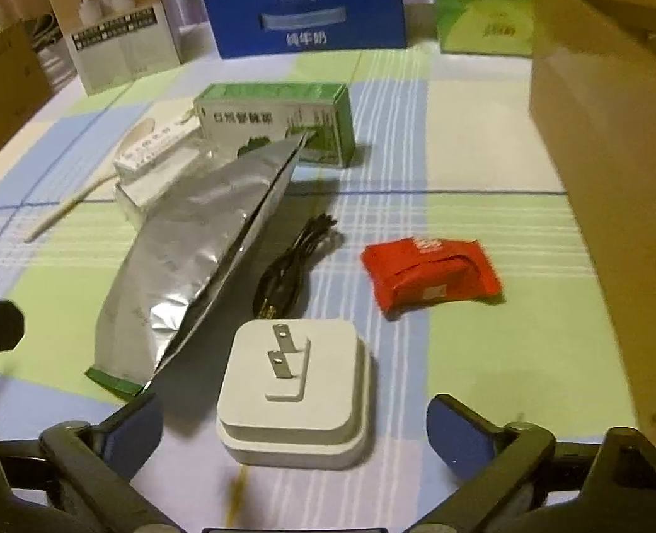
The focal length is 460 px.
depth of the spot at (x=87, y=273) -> Approximately 0.302 meters.
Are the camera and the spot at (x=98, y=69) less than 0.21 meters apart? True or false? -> False.
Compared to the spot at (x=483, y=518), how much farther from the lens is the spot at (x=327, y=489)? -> Approximately 0.121 meters.
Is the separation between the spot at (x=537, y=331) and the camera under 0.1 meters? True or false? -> False.
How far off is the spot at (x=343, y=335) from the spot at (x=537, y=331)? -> Approximately 0.104 meters.
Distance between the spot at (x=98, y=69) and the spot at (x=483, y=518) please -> Approximately 0.626 meters.
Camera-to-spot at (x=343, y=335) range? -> Approximately 0.202 meters.
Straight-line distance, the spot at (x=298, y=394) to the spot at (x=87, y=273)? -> Approximately 0.201 meters.
